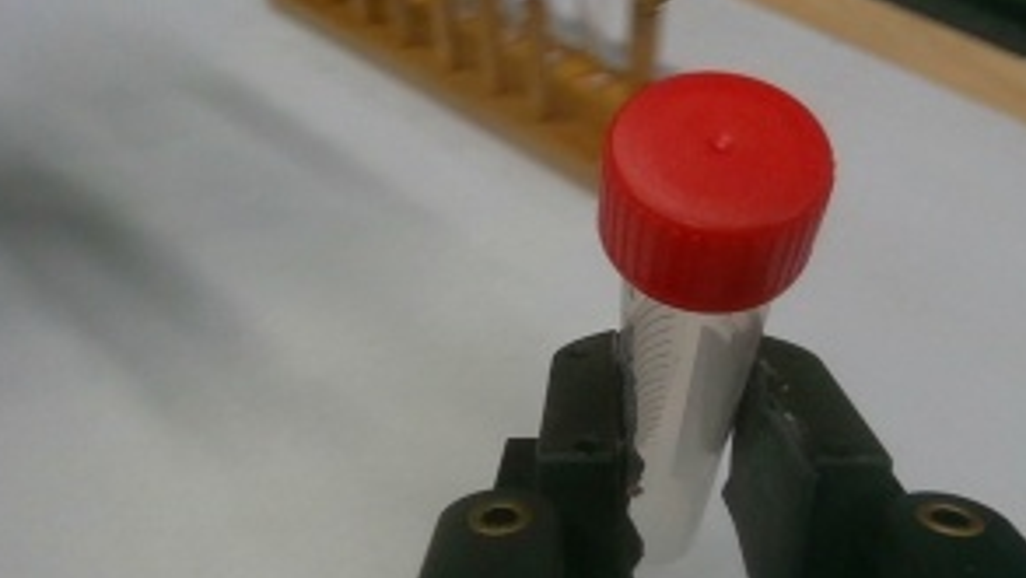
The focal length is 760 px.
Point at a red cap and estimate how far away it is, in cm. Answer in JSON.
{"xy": [716, 169], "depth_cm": 5.9}
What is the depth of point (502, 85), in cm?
35.6
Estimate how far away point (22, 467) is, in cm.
25.1
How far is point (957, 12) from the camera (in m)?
1.648
